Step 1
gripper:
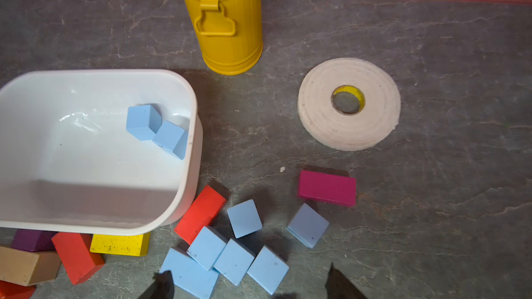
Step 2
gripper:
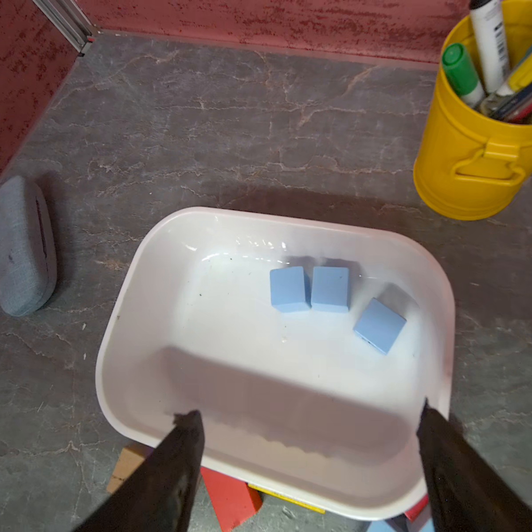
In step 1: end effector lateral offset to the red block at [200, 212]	left: 0.055 meters
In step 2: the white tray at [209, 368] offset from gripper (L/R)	left: 0.089 meters
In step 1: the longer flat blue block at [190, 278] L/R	left
